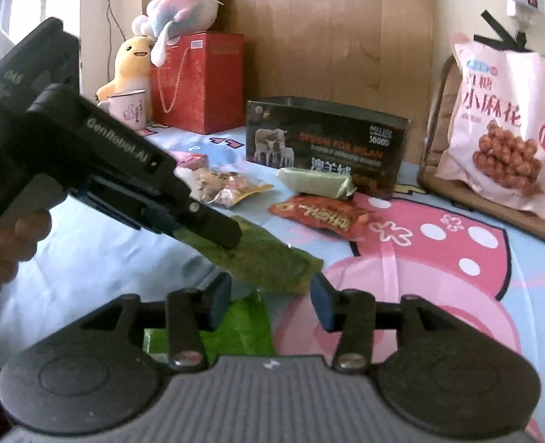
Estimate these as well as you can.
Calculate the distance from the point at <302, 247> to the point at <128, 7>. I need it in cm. 89.1 cm
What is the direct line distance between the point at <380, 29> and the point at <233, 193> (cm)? 36.5 cm
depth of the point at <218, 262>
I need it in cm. 16.5 cm
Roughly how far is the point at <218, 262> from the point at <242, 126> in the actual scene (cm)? 42.0 cm
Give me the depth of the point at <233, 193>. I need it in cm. 25.4 cm
